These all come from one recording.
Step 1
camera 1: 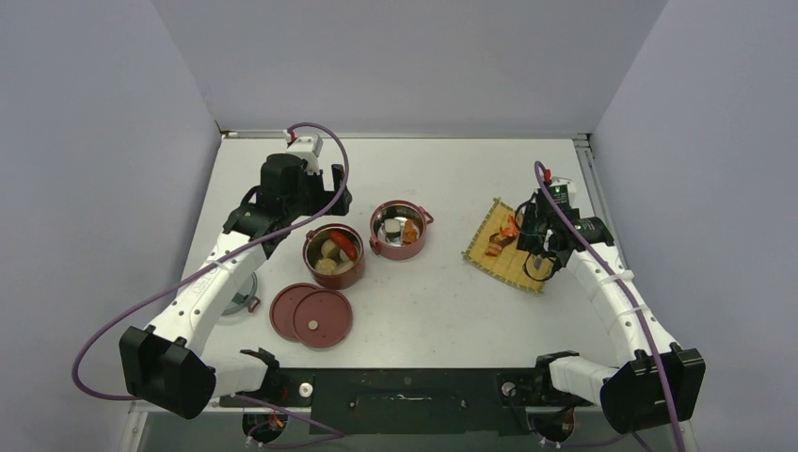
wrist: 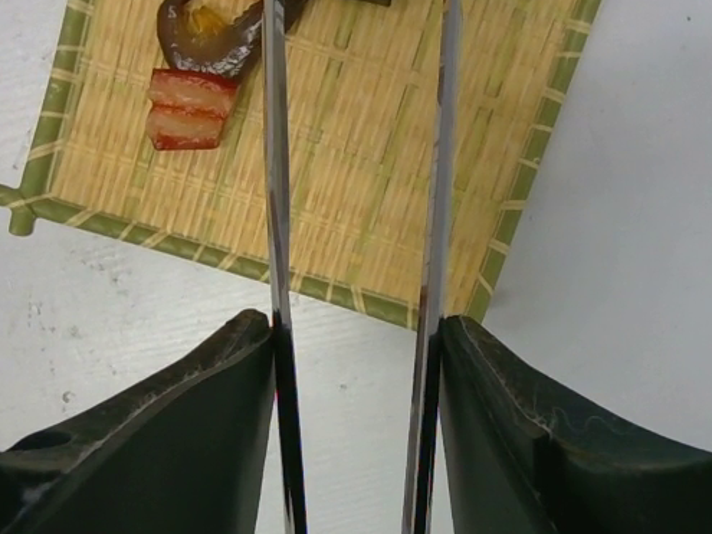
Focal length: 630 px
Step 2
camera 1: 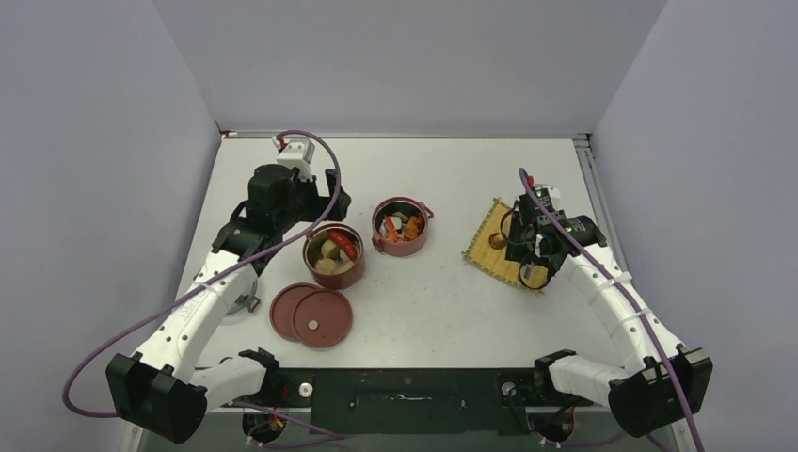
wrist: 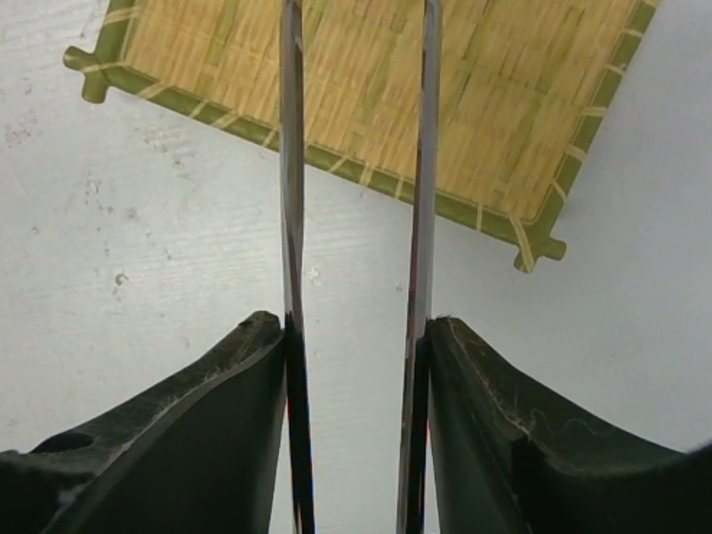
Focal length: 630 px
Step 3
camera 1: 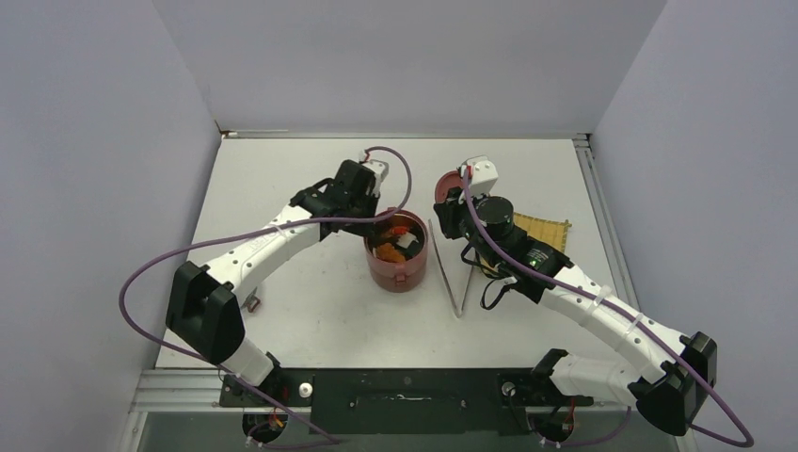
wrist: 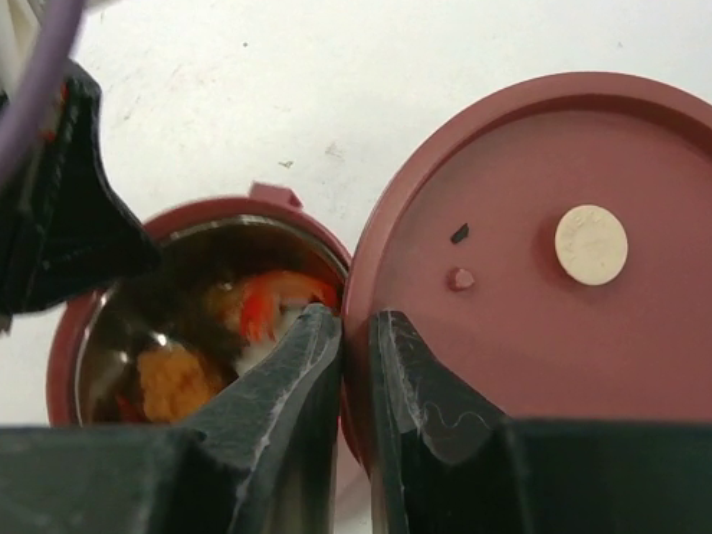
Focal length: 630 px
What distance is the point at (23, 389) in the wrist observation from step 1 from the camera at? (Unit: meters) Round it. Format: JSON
{"result_m": 0.31}
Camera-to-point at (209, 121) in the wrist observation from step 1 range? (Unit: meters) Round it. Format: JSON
{"result_m": 0.26}
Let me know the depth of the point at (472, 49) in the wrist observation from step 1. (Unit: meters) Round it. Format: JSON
{"result_m": 0.26}
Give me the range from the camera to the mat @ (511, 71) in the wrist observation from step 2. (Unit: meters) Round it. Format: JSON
{"result_m": 0.27}
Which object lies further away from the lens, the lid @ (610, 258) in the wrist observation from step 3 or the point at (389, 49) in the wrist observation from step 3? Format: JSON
{"result": "point at (389, 49) in the wrist observation from step 3"}
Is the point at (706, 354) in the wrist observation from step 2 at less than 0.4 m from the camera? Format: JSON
{"result": true}
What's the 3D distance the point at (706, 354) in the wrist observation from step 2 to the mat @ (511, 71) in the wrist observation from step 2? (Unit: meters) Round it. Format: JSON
{"result_m": 0.18}
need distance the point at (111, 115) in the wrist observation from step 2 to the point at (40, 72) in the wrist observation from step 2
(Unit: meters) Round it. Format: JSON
{"result_m": 0.04}
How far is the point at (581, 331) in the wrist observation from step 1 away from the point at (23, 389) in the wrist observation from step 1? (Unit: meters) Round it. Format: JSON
{"result_m": 0.28}
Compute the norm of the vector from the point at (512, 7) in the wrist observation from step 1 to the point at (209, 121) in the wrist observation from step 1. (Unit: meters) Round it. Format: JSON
{"result_m": 0.14}
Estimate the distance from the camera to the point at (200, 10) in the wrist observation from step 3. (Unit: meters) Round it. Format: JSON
{"result_m": 0.58}
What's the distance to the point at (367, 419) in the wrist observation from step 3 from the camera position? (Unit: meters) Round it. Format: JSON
{"result_m": 0.14}
